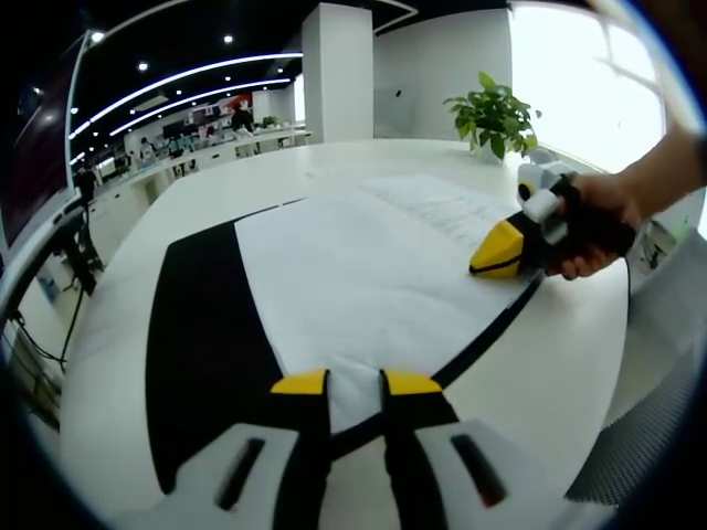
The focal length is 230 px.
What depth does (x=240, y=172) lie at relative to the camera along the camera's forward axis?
58.9 centimetres

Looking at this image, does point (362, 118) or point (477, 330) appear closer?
point (477, 330)

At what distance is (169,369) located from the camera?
11.5 centimetres

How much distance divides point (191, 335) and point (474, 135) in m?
0.965

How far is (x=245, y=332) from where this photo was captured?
14.8 cm

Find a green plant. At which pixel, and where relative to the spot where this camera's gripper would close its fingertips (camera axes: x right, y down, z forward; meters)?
(493, 109), offset (0.509, -0.636, 0.494)

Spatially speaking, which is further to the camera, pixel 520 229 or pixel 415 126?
pixel 415 126

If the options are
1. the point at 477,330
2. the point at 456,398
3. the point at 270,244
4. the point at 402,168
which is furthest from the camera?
the point at 402,168

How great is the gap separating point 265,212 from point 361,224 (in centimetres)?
14.9

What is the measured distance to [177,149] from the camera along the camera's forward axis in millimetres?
3569

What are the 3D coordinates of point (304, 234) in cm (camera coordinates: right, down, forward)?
(-5.7, -3.3, 25.1)

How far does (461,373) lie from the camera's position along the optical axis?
0.120 m

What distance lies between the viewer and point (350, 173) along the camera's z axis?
47.1cm

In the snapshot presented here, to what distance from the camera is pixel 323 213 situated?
0.291 meters

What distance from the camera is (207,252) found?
23.7 centimetres

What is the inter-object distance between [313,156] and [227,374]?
70.5 centimetres

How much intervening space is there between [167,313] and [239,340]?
9.3 cm

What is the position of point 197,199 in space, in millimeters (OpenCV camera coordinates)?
(-361, -149, 425)
